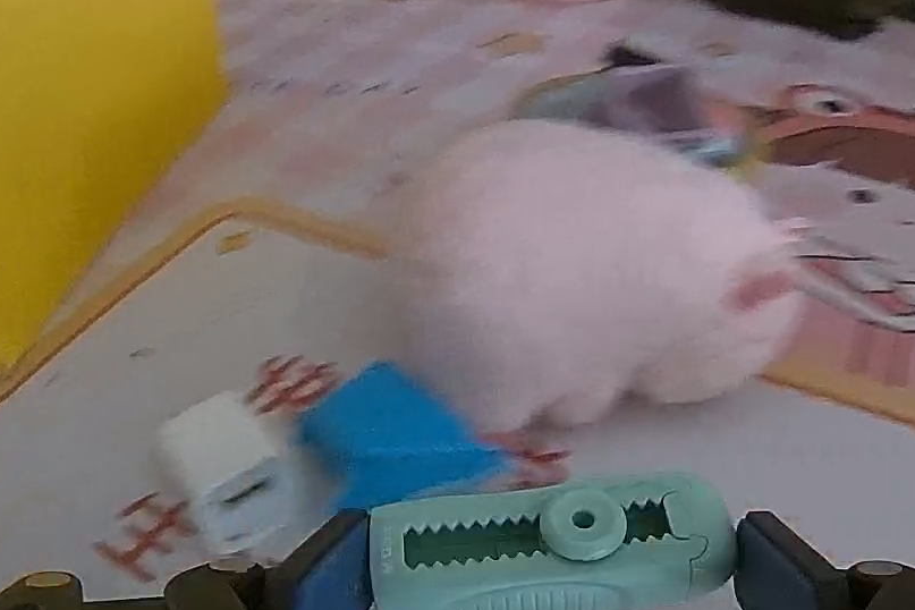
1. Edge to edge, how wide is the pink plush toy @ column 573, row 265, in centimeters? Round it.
About 10 centimeters, judging by the image.
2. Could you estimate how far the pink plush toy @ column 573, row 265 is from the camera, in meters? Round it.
Depth: 0.19 meters.
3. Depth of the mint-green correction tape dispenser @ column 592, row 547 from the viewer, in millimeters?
About 131 millimeters.
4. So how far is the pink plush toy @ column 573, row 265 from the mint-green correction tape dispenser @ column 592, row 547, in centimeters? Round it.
That's roughly 8 centimeters.
